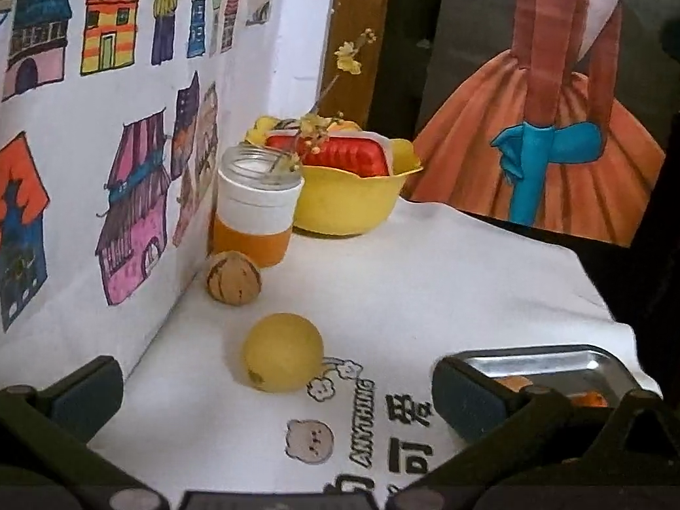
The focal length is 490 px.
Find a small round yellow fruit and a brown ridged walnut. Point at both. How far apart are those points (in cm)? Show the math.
Small round yellow fruit: pixel (283, 351), depth ≈ 32.0 cm
Brown ridged walnut: pixel (232, 277), depth ≈ 41.5 cm
Offset across the image ≈ 6.0 cm
Depth offset = 41.5 - 32.0 = 9.5 cm
Straight-line distance = sqrt(offset across the image^2 + depth offset^2) = sqrt(6.0^2 + 9.5^2) = 11.2 cm
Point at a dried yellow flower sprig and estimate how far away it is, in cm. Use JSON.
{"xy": [347, 62], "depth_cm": 47.1}
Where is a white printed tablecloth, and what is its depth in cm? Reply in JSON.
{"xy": [437, 287], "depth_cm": 50.7}
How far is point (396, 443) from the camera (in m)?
0.310
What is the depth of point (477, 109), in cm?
84.5
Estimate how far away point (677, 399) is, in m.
0.760
